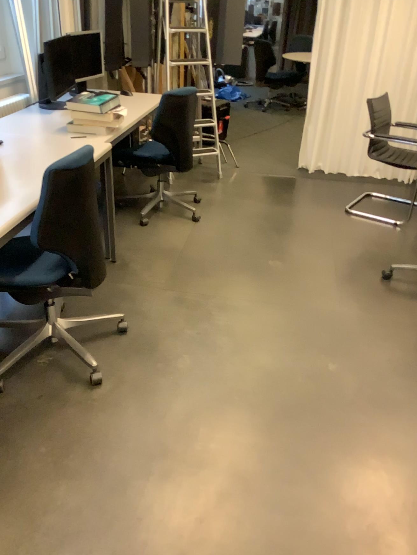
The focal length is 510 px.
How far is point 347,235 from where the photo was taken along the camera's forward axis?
363 cm

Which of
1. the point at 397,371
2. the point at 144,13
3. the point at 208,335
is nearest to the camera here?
the point at 397,371

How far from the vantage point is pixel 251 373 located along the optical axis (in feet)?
7.37

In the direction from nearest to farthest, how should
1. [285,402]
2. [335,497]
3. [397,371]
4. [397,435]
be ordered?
1. [335,497]
2. [397,435]
3. [285,402]
4. [397,371]

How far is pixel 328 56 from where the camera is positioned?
4.42 meters

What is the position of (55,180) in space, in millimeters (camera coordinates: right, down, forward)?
(-542, -345, 1782)

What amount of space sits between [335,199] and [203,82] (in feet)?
5.02

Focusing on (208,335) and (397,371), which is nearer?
(397,371)

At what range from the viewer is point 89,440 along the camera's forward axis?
6.13 feet

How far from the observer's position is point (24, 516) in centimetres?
159

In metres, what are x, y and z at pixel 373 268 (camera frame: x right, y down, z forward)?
(1.04, -0.06, 3.19)

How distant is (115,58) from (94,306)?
8.22 feet

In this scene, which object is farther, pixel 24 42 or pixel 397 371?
pixel 24 42

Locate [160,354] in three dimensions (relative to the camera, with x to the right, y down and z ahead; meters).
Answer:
(-0.22, 0.36, 2.34)

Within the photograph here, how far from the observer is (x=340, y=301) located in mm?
2822

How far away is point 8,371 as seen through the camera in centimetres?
217

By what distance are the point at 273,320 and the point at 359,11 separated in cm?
309

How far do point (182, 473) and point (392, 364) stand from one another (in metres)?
1.14

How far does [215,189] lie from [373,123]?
1411 mm

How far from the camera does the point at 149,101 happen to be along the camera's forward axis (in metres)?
3.56

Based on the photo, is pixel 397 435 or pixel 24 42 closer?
pixel 397 435

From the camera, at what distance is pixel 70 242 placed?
76.8 inches

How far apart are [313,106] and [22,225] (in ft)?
11.4
